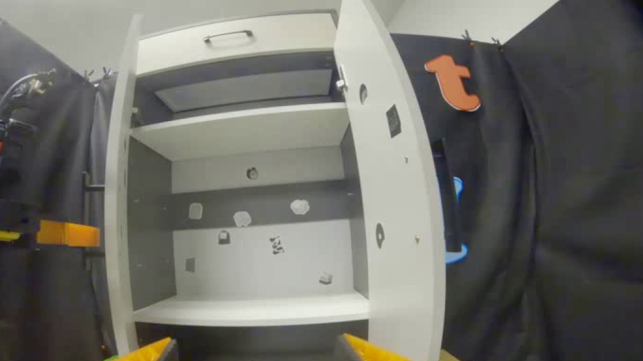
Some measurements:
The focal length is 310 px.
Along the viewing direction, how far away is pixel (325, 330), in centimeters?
That's 77.3 cm.
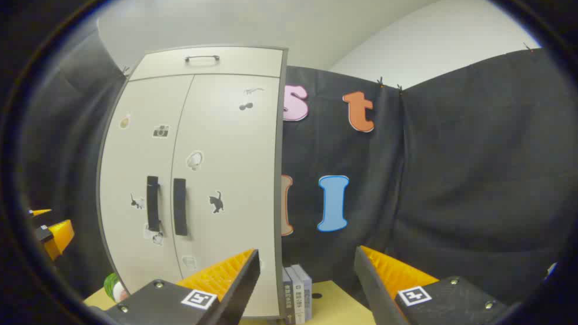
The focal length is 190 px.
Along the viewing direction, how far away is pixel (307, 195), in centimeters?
That's 86.0 cm.
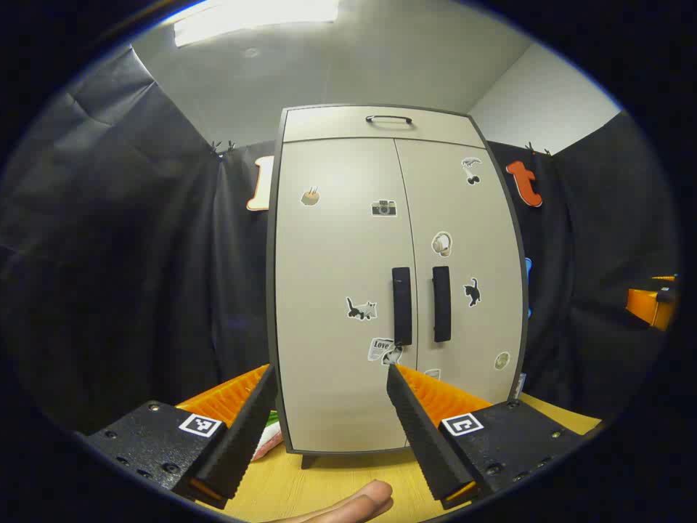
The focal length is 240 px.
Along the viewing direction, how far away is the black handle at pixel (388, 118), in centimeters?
That's 47.5 cm.
